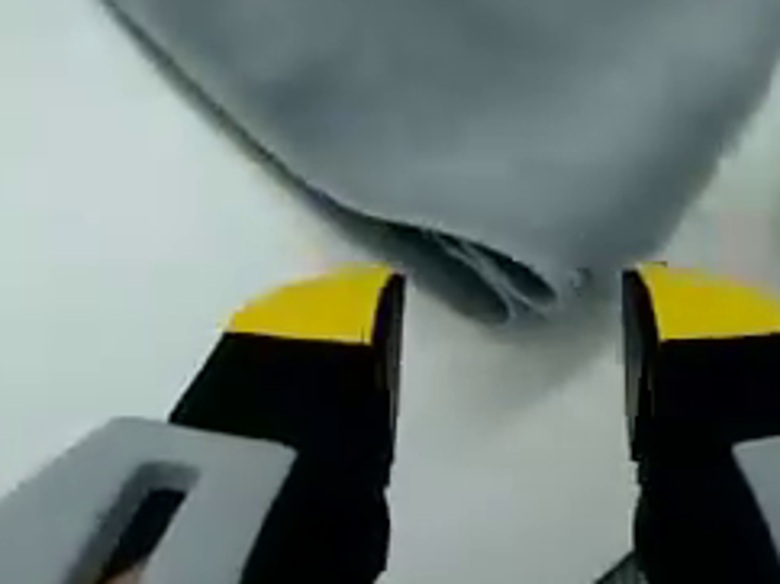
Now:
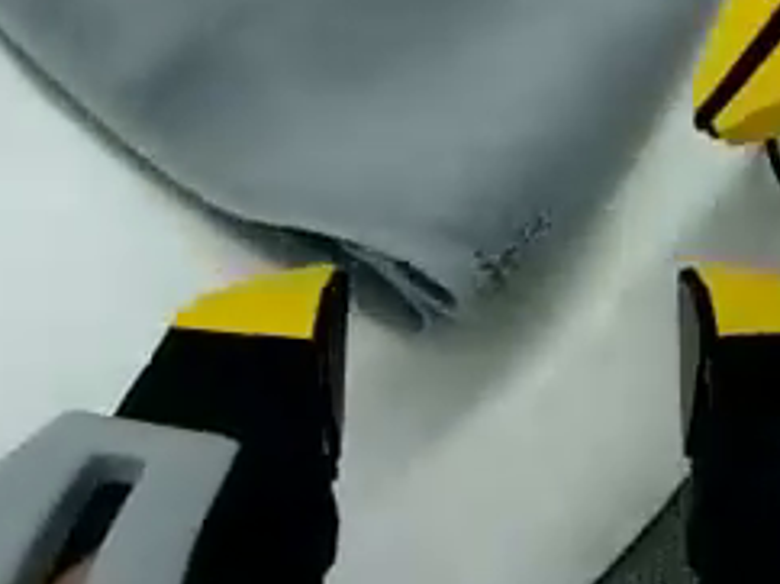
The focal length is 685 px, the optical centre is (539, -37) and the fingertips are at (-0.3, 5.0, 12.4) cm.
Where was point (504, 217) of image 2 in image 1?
[593, 232]
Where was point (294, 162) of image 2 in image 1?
[403, 169]
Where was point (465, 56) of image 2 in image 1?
[557, 95]
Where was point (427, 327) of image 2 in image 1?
[511, 320]
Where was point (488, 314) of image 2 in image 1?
[577, 312]
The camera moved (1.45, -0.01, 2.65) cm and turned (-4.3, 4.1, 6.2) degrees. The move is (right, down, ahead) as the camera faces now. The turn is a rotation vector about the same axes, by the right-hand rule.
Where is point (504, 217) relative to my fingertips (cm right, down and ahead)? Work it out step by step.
In image 1: (593, 232)
Lens distortion: too large to triangulate
Depth: about 16.9 cm
Right of the camera: about -0.9 cm
Down from the camera: about 6.6 cm
From the fingertips = (right, down, depth) - fingertips = (-0.9, 6.6, 16.9) - (-0.3, 5.0, 12.4) = (-0.6, 1.6, 4.5) cm
Is that point where the fingertips would close? no
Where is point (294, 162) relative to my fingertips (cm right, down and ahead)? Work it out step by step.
In image 1: (403, 169)
Lens distortion: too large to triangulate
Depth: about 15.8 cm
Right of the camera: about -6.1 cm
Down from the camera: about 5.0 cm
From the fingertips = (right, down, depth) - fingertips = (-6.1, 5.0, 15.8) - (-0.3, 5.0, 12.4) = (-5.8, 0.0, 3.4) cm
Is that point where the fingertips would close? no
